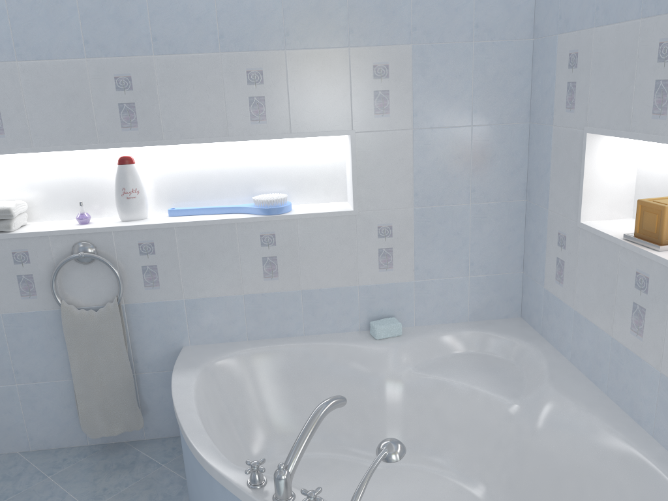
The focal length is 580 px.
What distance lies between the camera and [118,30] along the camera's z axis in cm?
219

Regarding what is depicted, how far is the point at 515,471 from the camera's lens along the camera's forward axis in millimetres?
2052

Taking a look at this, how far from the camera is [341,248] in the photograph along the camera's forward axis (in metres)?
2.51

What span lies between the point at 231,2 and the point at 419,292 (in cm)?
143

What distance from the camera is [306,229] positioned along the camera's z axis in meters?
2.47

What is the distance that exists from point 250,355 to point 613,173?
5.24 feet

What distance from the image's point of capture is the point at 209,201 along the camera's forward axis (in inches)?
102

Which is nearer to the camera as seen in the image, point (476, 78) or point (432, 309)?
point (476, 78)

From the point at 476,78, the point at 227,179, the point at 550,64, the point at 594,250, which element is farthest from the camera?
the point at 227,179

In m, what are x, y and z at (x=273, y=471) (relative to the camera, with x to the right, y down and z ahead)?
(-0.25, 0.90, 2.35)

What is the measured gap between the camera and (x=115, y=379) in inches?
98.1

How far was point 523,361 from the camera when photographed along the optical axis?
2399mm

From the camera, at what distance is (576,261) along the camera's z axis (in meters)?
2.14

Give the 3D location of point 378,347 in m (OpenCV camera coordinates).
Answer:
(0.19, 0.42, 2.48)

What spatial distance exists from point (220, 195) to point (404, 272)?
89 cm

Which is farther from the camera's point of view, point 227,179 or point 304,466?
point 227,179

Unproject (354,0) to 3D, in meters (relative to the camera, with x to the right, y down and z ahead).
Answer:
(0.08, -0.97, 2.25)

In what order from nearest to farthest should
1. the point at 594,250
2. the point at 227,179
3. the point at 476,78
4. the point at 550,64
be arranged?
the point at 594,250, the point at 550,64, the point at 476,78, the point at 227,179

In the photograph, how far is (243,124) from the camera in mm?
2328

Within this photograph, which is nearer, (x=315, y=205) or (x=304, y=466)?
(x=304, y=466)

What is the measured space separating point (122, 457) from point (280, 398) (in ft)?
2.45

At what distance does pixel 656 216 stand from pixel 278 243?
1.41m

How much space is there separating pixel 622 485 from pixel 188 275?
1.76 m
